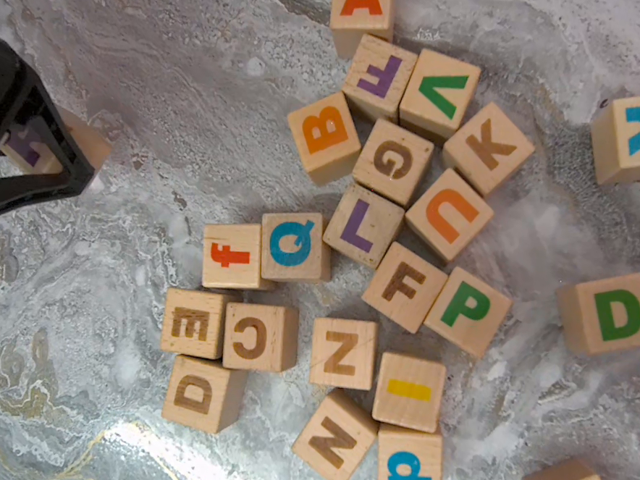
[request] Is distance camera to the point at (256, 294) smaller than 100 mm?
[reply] Nope.
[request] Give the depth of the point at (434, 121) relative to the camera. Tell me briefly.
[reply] Estimated at 235 mm.
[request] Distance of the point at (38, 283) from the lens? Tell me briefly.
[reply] Estimated at 291 mm.
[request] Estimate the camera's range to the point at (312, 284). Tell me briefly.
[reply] 261 mm from the camera.
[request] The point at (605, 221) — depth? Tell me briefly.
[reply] Roughly 242 mm from the viewpoint.
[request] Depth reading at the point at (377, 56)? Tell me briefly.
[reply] Maybe 244 mm.
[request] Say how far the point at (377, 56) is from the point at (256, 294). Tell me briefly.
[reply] 128 mm or so.
